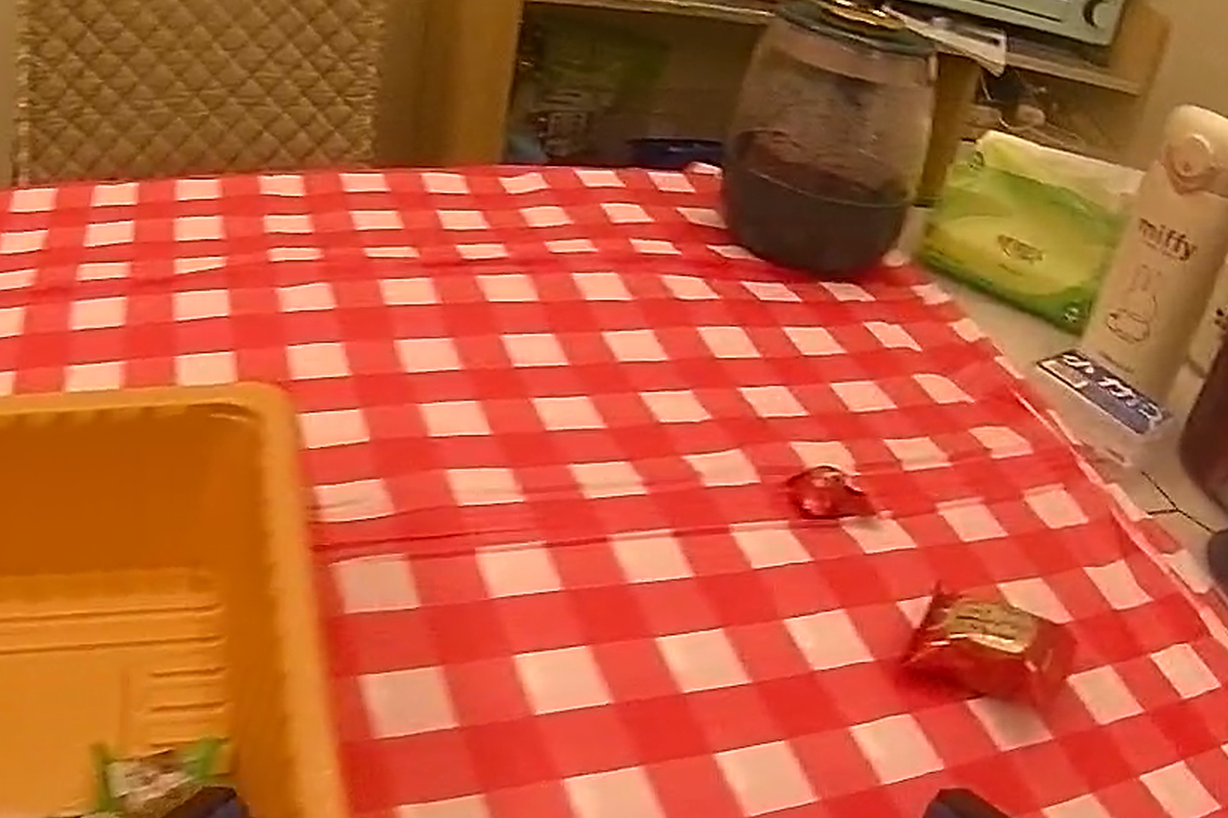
Which half of the photo, right or left, would you crop off to get rid of the part of the yellow plastic tray near (306,633)?
left
To push the larger red packet near (986,639) out of the shot without it ever being centred, should the camera turn right or left?
left
If one arm comes in from the left edge of the photo and another from the right, which arm is farther from the small red candy near (827,495), left or right?
left
